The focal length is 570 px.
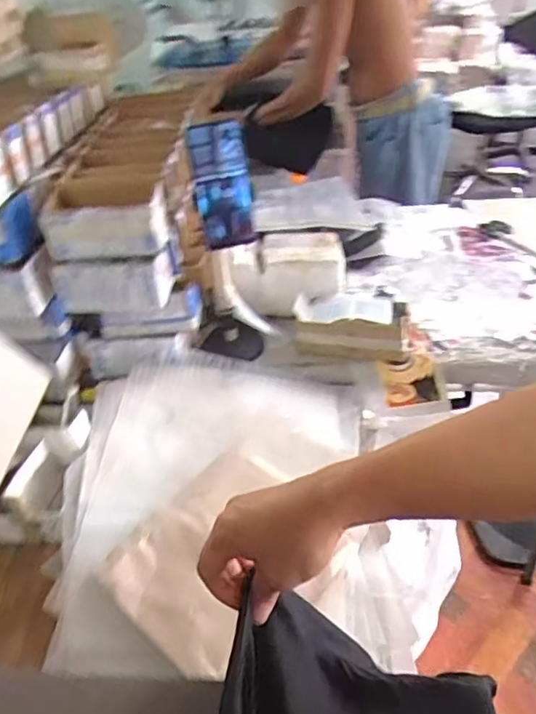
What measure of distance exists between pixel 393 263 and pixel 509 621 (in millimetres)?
918

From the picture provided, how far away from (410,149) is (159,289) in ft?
3.912

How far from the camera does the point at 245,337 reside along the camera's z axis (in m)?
1.000

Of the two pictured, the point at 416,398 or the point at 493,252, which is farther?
the point at 493,252

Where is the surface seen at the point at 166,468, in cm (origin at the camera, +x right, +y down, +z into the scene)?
(-13.8, 15.3, 77.7)

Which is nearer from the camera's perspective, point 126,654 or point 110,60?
point 126,654

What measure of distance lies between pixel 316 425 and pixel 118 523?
1.044ft

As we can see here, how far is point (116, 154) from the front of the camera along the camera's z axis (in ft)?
3.055

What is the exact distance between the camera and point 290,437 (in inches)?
32.49

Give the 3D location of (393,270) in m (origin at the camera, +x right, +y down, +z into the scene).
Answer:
(0.269, -0.185, 1.236)

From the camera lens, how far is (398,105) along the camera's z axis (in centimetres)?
152.2

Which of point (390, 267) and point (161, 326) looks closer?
point (161, 326)

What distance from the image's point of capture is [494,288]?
44.85 inches

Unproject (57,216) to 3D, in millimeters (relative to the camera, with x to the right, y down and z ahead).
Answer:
(-280, -187, 760)

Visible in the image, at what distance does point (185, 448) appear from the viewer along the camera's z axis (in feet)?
2.635

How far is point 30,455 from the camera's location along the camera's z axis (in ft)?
2.479

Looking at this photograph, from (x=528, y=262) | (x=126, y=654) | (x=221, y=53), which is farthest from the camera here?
(x=221, y=53)

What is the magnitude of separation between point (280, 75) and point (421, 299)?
3.501ft

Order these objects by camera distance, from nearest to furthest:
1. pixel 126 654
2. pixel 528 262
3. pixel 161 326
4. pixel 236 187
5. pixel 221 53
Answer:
pixel 126 654 < pixel 236 187 < pixel 161 326 < pixel 528 262 < pixel 221 53

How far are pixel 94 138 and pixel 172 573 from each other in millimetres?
745

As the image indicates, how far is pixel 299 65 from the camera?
1.710 meters

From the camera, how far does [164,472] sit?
2.533 feet

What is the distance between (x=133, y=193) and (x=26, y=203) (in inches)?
6.01
